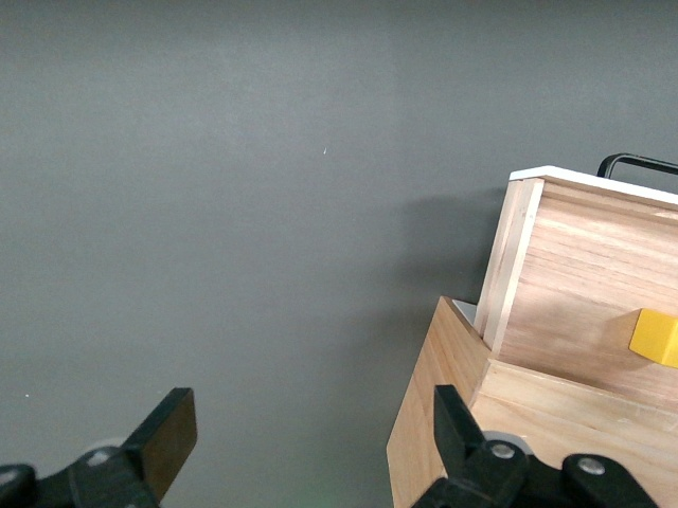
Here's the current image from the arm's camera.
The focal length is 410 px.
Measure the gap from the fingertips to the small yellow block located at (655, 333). It measures 0.42 m.
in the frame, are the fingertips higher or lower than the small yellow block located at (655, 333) The fingertips are lower in the frame.
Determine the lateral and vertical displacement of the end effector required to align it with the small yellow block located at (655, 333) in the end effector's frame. You'd move 0.33 m right and 0.04 m down.
